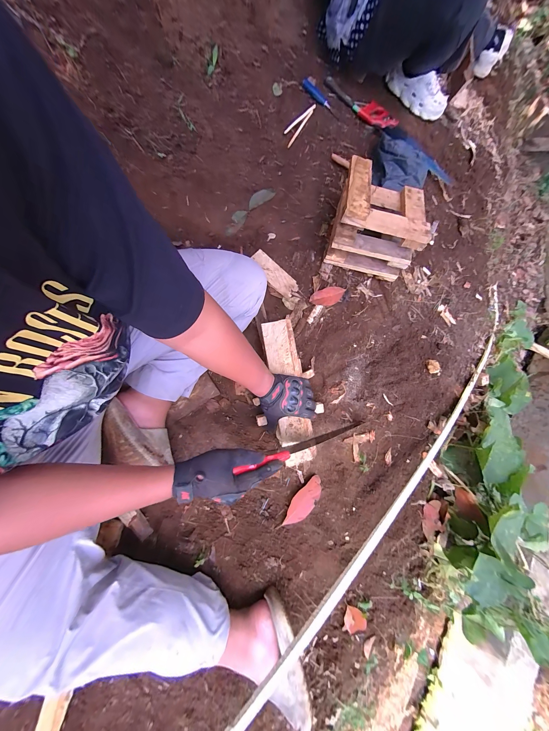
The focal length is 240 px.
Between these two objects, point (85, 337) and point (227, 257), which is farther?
point (227, 257)

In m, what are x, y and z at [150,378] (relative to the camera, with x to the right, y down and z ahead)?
(-0.297, 0.032, 0.569)

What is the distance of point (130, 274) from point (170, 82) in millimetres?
834

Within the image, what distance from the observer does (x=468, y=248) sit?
934 mm

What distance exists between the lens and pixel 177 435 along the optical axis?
0.65 m

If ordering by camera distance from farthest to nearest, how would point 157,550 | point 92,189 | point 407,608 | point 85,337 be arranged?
1. point 407,608
2. point 157,550
3. point 85,337
4. point 92,189

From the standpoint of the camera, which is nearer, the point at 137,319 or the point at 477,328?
the point at 137,319

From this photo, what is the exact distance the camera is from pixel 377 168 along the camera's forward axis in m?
0.82

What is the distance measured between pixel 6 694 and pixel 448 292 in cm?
137.5

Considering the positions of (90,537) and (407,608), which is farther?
(407,608)

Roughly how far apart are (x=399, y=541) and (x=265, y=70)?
1649mm

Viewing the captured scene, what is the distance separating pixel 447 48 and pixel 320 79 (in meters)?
0.41

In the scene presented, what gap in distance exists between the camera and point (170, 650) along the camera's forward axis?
17.72 inches

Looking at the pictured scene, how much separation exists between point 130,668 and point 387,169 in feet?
4.78

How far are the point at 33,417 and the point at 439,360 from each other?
100.7 cm

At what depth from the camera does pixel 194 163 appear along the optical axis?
70.2cm

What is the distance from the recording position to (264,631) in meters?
0.54

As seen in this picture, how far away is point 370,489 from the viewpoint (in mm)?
694

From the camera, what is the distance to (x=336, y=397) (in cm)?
71.3

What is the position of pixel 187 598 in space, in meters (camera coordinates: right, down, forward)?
(-0.182, 0.489, 0.497)

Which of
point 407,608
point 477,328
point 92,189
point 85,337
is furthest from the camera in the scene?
point 477,328

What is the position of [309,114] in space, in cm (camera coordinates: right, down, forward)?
(12.8, -90.8, 85.9)

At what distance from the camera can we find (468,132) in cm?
101.9
